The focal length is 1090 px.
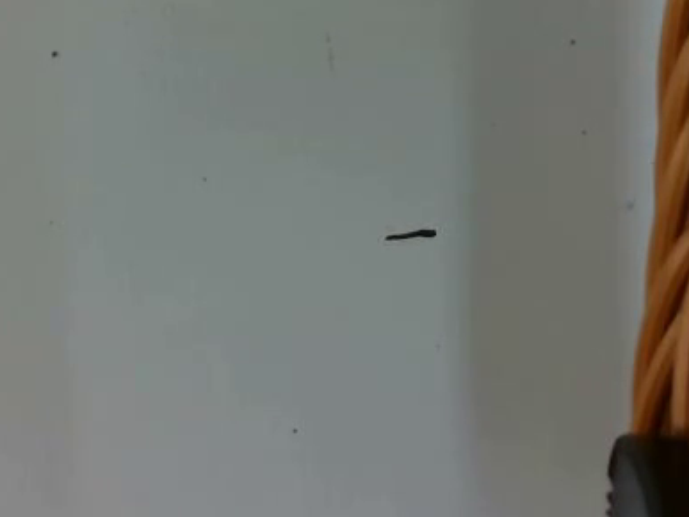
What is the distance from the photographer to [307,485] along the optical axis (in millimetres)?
274

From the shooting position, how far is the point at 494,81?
0.877 feet

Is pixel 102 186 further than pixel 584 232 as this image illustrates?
No

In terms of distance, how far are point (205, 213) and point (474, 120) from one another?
71 millimetres

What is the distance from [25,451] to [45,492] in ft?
0.036

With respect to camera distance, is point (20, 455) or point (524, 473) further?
point (524, 473)

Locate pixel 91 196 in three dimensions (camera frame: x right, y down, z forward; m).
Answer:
(-0.055, -0.013, 0.237)

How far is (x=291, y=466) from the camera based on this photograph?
0.890 feet

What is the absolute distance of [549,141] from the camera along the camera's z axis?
279mm

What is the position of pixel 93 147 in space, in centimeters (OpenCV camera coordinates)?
(-5.4, -2.4, 23.4)

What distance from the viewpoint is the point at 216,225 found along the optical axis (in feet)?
0.812

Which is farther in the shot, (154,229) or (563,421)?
(563,421)

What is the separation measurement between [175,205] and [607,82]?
120 millimetres

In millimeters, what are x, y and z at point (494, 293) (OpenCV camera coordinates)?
(38, 9, 282)

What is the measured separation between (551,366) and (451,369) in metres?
0.030

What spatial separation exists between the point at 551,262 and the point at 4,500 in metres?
0.146

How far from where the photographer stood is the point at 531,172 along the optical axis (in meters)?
0.278

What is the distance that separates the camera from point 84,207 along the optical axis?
23.7 cm

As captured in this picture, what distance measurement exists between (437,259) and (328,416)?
4.7 cm

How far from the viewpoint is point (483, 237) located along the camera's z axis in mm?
276

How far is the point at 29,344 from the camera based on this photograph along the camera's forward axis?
0.239 meters
